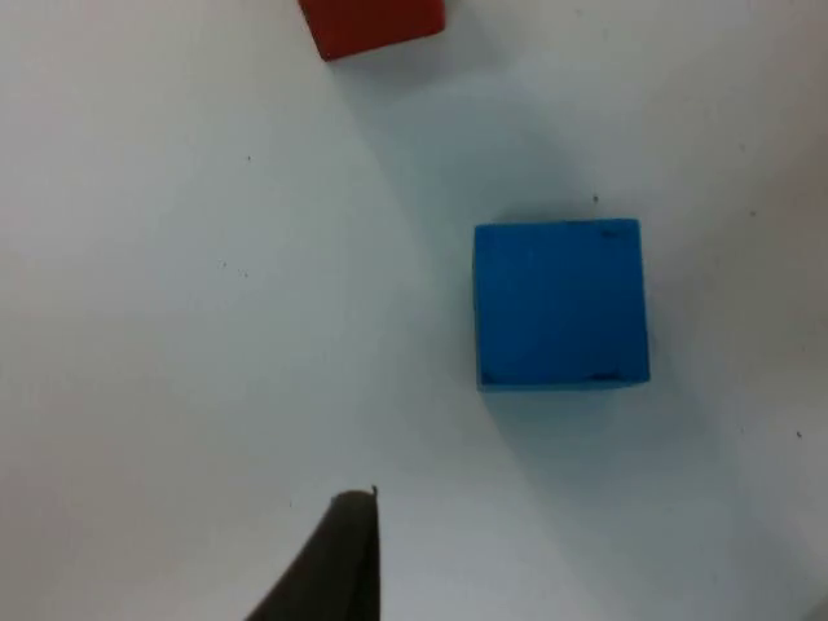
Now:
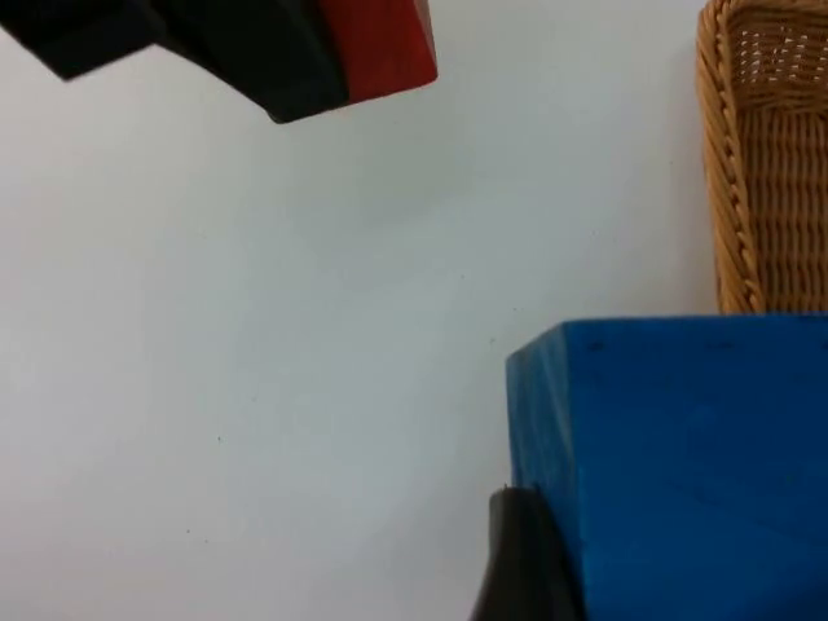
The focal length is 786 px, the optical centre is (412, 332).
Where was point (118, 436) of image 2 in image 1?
[131, 155]
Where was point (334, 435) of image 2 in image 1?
[385, 143]
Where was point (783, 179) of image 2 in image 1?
out of view
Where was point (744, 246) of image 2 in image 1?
out of view
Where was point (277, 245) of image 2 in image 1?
out of view
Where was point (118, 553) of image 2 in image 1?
[148, 286]
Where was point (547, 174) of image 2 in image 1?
out of view
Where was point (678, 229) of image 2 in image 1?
out of view
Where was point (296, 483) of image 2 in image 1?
[343, 202]
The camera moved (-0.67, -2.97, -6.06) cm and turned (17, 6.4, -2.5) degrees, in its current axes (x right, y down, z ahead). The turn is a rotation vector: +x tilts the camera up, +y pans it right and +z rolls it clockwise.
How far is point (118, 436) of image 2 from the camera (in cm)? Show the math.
Same point in image 1: (131, 155)
Lens distortion: small
Corrected for the turn = (131, 155) rotated by (-17, -6.4, 2.5) degrees = (39, 374)
Shift in x = 39 − 118 = -79 px
Pixels from centre = 39 − 412 = -373 px
Depth = (focal length × move right − pixels from centre × move ahead) ÷ shift = (786 × (-0.67) − (-373) × (-6.06)) ÷ (-79) = (-526.62 − 2260.38) ÷ (-79) = -2787 ÷ (-79) = 35.3 cm
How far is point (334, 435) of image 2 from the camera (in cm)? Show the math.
Same point in image 1: (385, 143)
Lens distortion: small
Corrected for the turn = (385, 143) rotated by (-17, -6.4, 2.5) degrees = (301, 376)
Shift in y = 376 − 435 = -59 px
Pixels from centre = 376 − 332 = 44 px
Depth = (focal length × move down − pixels from centre × move ahead) ÷ shift = (786 × (-2.97) − 44 × (-6.06)) ÷ (-59) = (-2334.42 − (-266.64)) ÷ (-59) = -2067.78 ÷ (-59) = 35.0 cm
